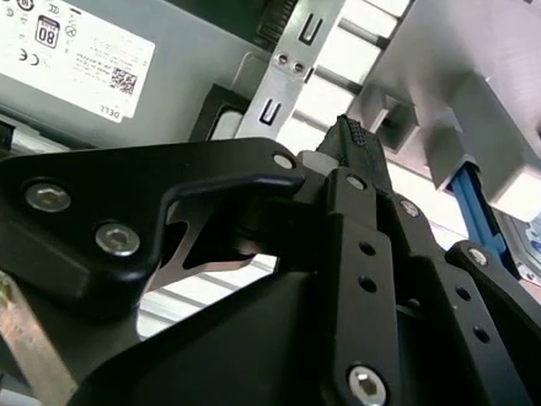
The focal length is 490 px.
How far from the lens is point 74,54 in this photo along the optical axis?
0.683ft

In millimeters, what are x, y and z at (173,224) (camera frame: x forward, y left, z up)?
(96, 18, -4)

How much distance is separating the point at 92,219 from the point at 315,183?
5.9 cm

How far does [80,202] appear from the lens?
0.08 m

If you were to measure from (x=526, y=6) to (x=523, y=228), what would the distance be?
0.15 meters

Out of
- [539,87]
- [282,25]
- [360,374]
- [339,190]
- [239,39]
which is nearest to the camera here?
[360,374]

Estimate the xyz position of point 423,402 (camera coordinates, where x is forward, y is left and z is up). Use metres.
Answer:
(0.072, -0.023, -0.030)

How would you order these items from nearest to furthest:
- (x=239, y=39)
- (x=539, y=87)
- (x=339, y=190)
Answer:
(x=339, y=190), (x=239, y=39), (x=539, y=87)

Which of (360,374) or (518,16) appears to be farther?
(518,16)

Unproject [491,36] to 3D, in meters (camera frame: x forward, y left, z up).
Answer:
(0.322, -0.154, 0.117)

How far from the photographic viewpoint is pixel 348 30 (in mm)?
340

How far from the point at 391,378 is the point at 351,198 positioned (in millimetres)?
52

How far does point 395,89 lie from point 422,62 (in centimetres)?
2.8

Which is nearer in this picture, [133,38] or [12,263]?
[12,263]

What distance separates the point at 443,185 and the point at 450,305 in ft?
0.93

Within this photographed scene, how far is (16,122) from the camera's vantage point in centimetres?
22.3

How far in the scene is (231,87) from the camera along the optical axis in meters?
0.21

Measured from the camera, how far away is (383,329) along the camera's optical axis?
7.4cm

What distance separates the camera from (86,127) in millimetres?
227

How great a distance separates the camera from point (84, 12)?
19.8 cm

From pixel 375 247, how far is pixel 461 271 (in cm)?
2.2

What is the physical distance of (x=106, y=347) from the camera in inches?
2.82

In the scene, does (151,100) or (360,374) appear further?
(151,100)
